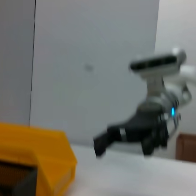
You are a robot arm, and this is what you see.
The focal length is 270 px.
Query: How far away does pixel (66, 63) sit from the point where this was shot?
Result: around 901 millimeters
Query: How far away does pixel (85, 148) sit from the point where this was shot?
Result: around 858 millimeters
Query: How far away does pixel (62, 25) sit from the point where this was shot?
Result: around 893 millimeters
